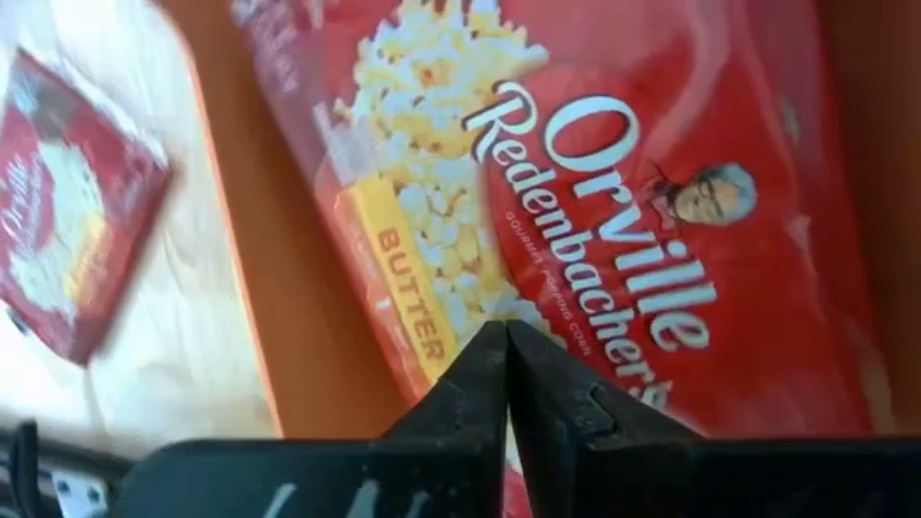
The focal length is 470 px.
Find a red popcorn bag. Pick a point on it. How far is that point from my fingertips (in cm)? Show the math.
Where the fingertips would meet: pixel (507, 345), depth ≈ 11.0 cm
Red popcorn bag: pixel (84, 173), depth ≈ 25.1 cm
Ahead = object depth - fingertip depth = 25.1 - 11.0 = 14.1 cm
Right of the fingertips ≈ -21.7 cm
Down from the fingertips ≈ -6.8 cm
Straight-line distance = √(ahead² + right² + down²) = √(14.1² + (-21.7)² + (-6.8)²) = 26.8 cm
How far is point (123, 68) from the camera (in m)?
0.239
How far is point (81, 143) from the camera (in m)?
0.247
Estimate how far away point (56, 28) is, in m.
0.246
